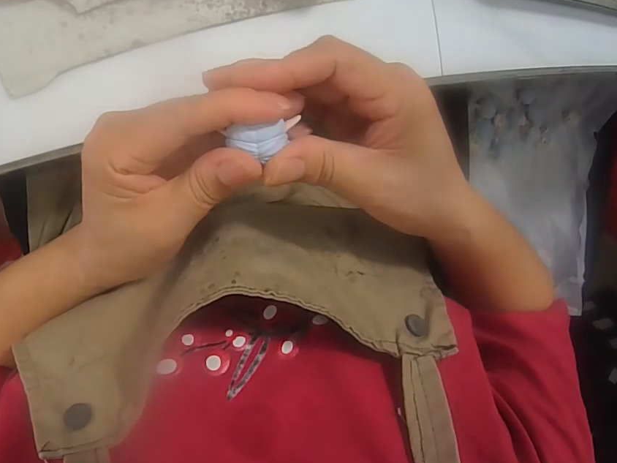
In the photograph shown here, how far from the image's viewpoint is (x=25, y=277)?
22.4 centimetres

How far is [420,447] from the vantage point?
185mm

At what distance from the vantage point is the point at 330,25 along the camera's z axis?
0.836 ft

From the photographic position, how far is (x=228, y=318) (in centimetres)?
22.0

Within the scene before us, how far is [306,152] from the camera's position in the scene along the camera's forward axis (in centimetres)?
18.5

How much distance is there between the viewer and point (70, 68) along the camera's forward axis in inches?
8.95

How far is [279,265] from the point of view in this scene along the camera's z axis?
0.20 meters

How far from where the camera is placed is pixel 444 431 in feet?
0.61

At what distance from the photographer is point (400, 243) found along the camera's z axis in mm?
294
